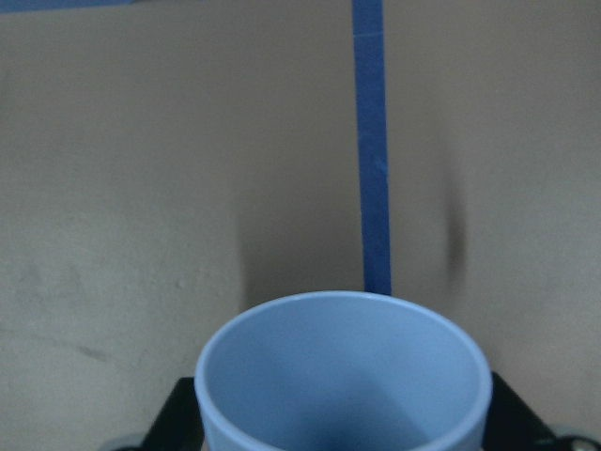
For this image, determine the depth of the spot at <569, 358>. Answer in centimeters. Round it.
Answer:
It's 17 centimeters away.
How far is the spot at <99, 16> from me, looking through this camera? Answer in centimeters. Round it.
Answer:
It's roughly 14 centimeters from the lens.
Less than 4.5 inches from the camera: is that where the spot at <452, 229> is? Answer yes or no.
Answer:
No.
